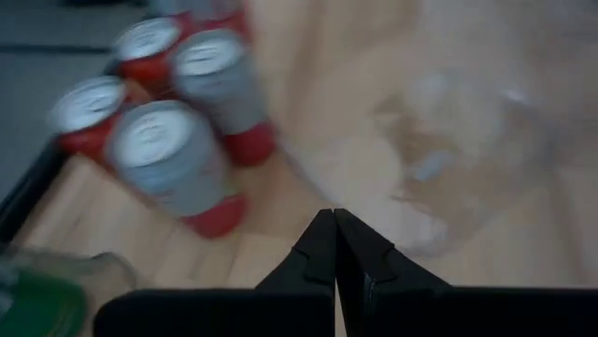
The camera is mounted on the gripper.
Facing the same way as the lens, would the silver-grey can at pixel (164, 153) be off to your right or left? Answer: left
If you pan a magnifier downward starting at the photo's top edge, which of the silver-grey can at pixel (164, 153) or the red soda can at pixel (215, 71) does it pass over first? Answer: the red soda can
